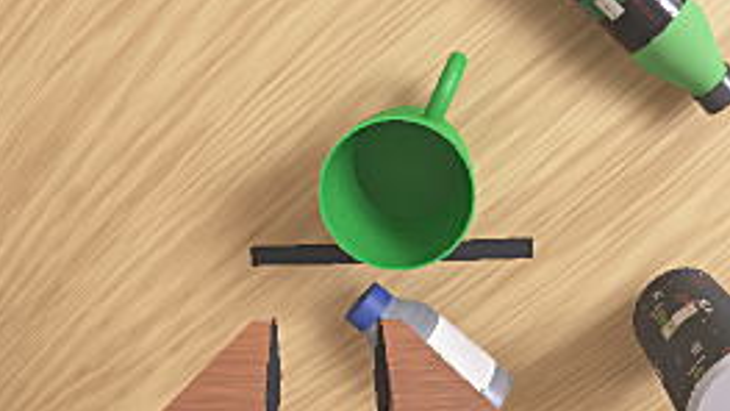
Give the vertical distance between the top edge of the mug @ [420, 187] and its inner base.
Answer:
about 8.4 centimetres
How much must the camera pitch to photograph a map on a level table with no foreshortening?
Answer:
about 16°
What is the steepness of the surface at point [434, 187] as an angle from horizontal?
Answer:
about 1°
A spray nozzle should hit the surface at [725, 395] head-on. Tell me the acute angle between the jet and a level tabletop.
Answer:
about 90°
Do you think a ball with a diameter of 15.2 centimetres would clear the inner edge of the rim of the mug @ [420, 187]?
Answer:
nope
